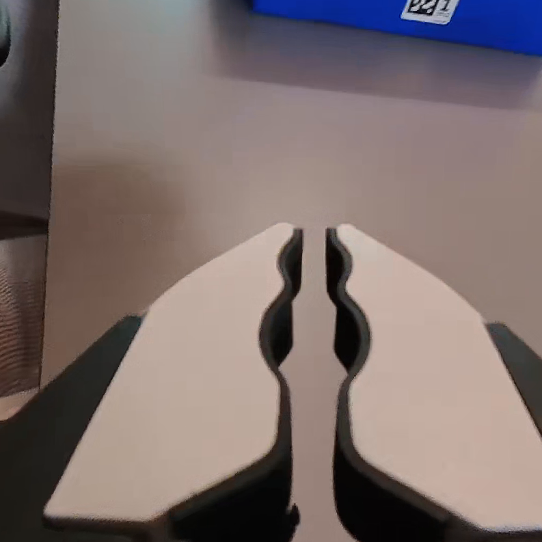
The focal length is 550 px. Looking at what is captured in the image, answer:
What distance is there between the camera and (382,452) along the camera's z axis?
73mm

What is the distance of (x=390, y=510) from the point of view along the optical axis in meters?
0.07

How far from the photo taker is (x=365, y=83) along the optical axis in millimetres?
371

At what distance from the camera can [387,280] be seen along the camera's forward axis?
0.11 meters

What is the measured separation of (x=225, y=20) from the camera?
0.39m

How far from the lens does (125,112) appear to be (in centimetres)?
30.0

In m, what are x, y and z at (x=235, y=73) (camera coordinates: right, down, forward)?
(-0.021, -0.124, 0.346)

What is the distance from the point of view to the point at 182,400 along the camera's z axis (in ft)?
0.27

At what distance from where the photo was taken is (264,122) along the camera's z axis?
12.60 inches

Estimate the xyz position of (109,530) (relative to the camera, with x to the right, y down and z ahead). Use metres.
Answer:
(-0.018, 0.030, 0.066)

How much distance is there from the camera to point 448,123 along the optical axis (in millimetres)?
361
